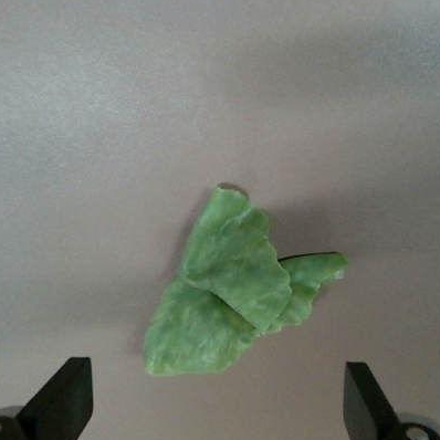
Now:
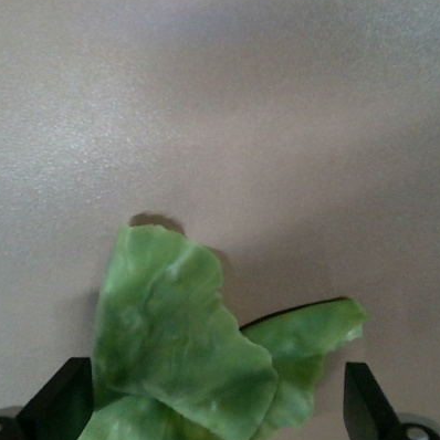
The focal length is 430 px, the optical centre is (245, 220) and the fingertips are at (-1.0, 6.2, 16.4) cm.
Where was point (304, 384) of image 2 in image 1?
[307, 297]
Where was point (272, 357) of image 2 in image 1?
[290, 279]
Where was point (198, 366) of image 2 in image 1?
[247, 276]
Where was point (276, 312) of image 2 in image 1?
[295, 255]
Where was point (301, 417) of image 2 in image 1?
[302, 316]
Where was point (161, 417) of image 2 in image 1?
[216, 308]
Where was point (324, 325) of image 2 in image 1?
[322, 265]
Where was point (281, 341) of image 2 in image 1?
[295, 272]
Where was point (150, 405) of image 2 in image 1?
[210, 300]
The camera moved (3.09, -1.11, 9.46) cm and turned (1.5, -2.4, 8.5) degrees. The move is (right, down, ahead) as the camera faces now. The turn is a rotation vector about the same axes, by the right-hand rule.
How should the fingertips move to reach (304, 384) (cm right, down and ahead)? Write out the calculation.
In image 1: (307, 297)
Lens distortion: small
Corrected for the turn = (307, 297) rotated by (-1.5, 2.4, -8.5) degrees = (337, 298)
Disparity in y = 298 - 384 = -86 px
Pixels from centre = 298 - 220 = 78 px
Depth = (focal length * move down - pixels from centre * move ahead) / disparity = (430 * (-1.11) - 78 * 9.46) / (-86) = (-477.3 - 737.88) / (-86) = -1215.18 / (-86) = 14.1 cm
Right of the camera = (x - centre x) * depth / focal length = (304 - 245) * 14.1 / 430 = 1.9 cm
Down from the camera = (y - centre y) * depth / focal length = (384 - 220) * 14.1 / 430 = 5.4 cm
From the fingertips = (right, down, depth) - fingertips = (1.9, 5.4, 14.1) - (-1.0, 6.2, 16.4) = (2.9, -0.8, -2.3) cm
If I closed now, would that point be between the fingertips? maybe
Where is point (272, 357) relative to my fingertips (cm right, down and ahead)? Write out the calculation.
In image 1: (290, 279)
Lens distortion: small
Corrected for the turn = (290, 279) rotated by (-1.5, 2.4, -8.5) degrees = (318, 282)
Disparity in y = 282 - 357 = -75 px
Pixels from centre = 282 - 220 = 62 px
Depth = (focal length * move down - pixels from centre * move ahead) / disparity = (430 * (-1.11) - 62 * 9.46) / (-75) = (-477.3 - 586.52) / (-75) = -1063.82 / (-75) = 14.2 cm
Right of the camera = (x - centre x) * depth / focal length = (272 - 245) * 14.2 / 430 = 0.9 cm
Down from the camera = (y - centre y) * depth / focal length = (357 - 220) * 14.2 / 430 = 4.5 cm
From the fingertips = (right, down, depth) - fingertips = (0.9, 4.5, 14.2) - (-1.0, 6.2, 16.4) = (1.9, -1.7, -2.2) cm
If I closed now, would that point be between the fingertips? no
